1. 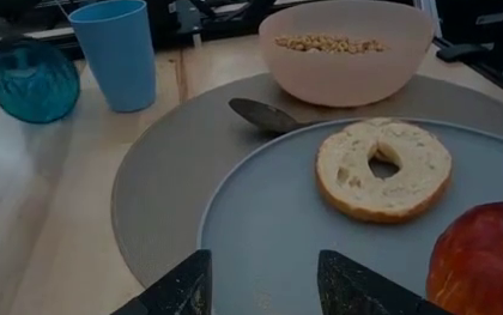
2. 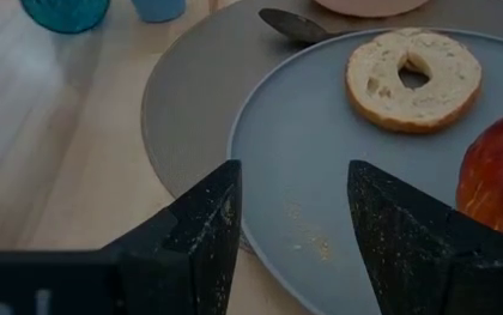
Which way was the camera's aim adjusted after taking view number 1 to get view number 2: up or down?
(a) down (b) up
a

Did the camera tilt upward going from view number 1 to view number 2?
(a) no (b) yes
a

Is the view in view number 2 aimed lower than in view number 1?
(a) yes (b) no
a

